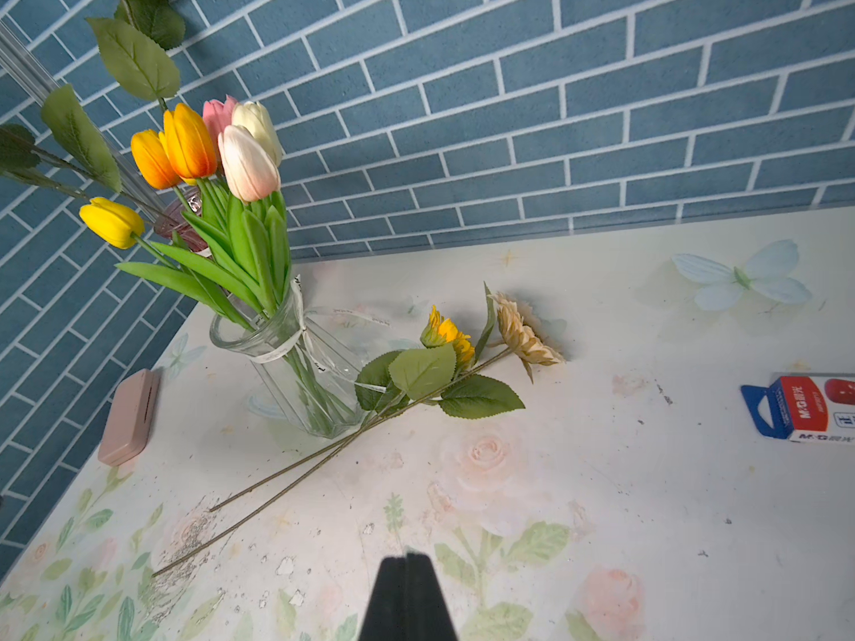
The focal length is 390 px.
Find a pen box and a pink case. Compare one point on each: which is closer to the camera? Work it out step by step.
Pen box: at (851, 412), depth ≈ 29.4 cm
Pink case: at (127, 418), depth ≈ 63.2 cm
Comparison: 29.4 < 63.2
Closer to the camera: pen box
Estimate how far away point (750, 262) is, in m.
0.408
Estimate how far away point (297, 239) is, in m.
0.745
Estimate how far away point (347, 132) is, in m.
0.537
